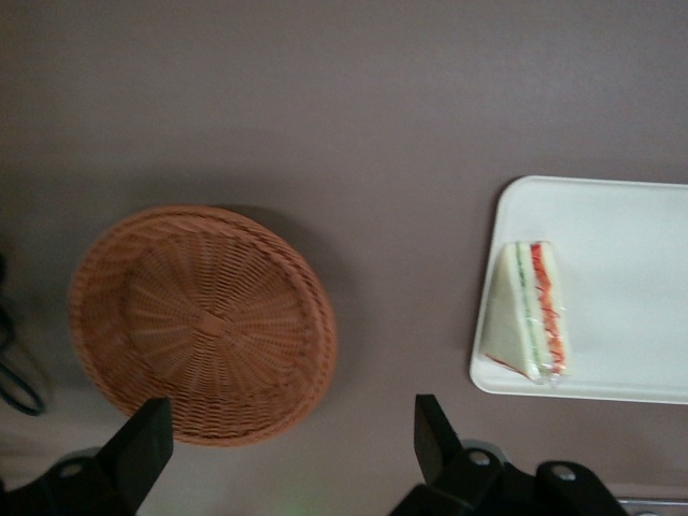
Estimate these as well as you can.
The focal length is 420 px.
Operator: Guess how far the spot at pixel 154,87 is from the lens. Answer in meters.
Robot: Roughly 0.419 m
Operator: Tell me the distance between the camera and the spot at pixel 39,321. Answer in meters.
Robot: Roughly 0.513 m
Operator: i need the depth for the spot at pixel 534,401
Answer in meters.
Robot: Roughly 0.527 m
Operator: What is the distance between the camera and the spot at pixel 84,237 (meters)?
Robot: Roughly 0.474 m
Operator: How far does the spot at pixel 457,230 lie from the point of view of this shot (meters)?
Robot: Roughly 0.459 m
